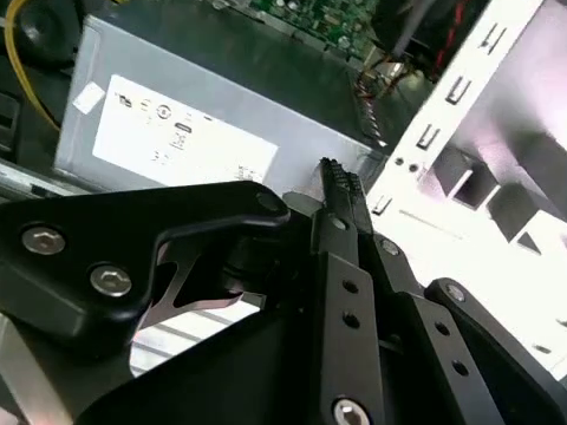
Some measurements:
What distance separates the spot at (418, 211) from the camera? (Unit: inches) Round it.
16 inches
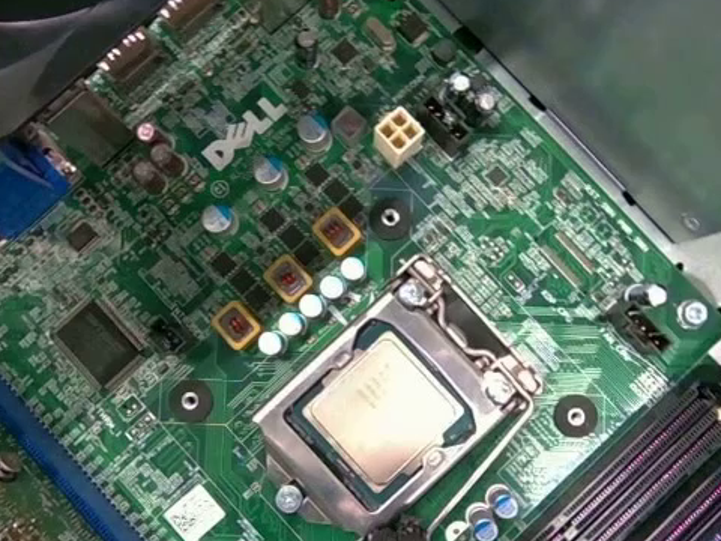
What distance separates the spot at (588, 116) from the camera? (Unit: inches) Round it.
7 inches
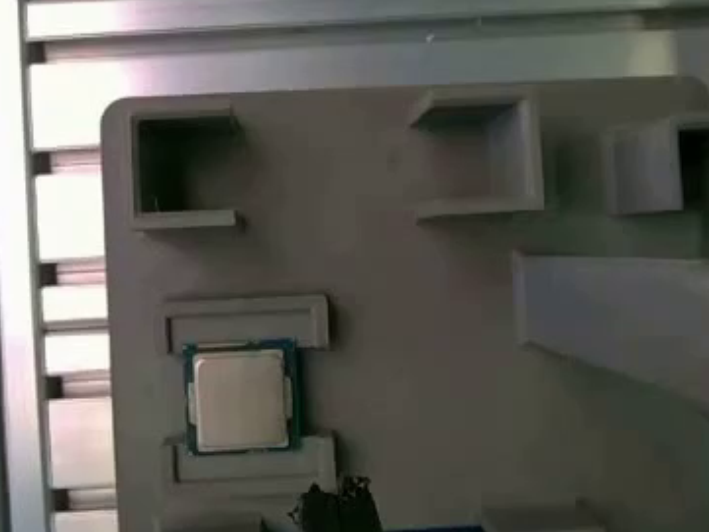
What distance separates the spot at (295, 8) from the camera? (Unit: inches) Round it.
11 inches
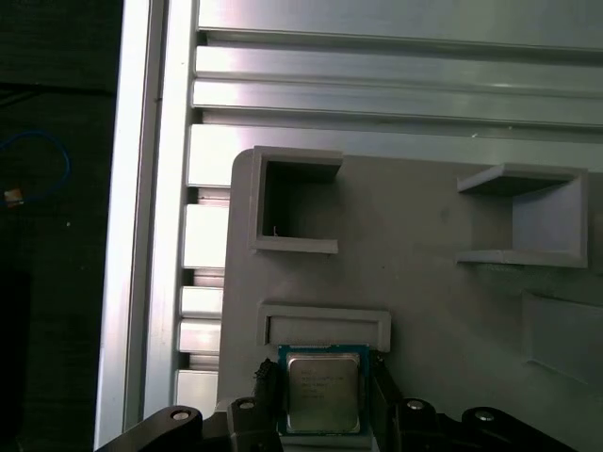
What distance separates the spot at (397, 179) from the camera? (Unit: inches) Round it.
7 inches
